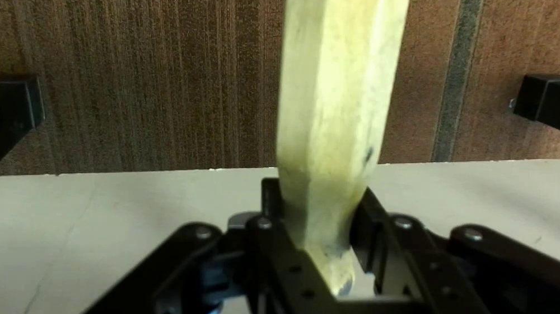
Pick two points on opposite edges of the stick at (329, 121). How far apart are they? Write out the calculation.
Actual size ≈ 3.3 cm
Edges: (277, 115), (384, 128)
Apparent size = sqrt((384 - 277)^2 + (128 - 115)^2) = 108 px
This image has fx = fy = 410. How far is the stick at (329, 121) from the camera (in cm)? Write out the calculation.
Depth = focal length * actual size / apparent size = 410 * 3.3 / 108 = 12.5 cm
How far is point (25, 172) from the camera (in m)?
1.018
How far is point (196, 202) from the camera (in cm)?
35.9
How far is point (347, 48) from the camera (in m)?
0.110
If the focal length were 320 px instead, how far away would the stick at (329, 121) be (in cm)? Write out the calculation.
Depth = focal length * actual size / apparent size = 320 * 3.3 / 108 = 9.8 cm
